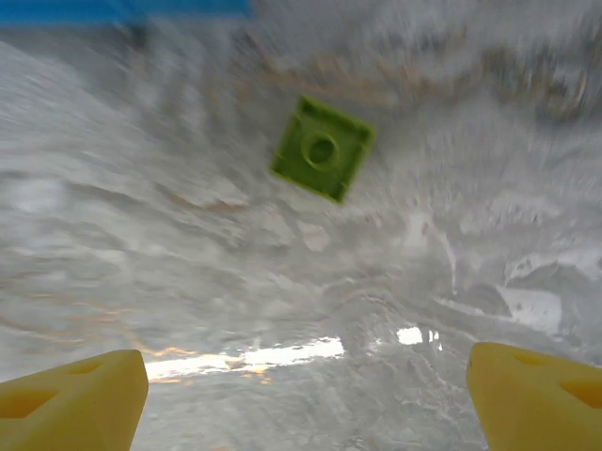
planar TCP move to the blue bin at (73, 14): Left: 8.7 cm, up: 8.6 cm.
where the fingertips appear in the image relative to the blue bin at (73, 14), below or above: Below.
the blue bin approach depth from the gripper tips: 8.9 cm.
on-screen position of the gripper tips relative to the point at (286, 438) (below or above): Above.
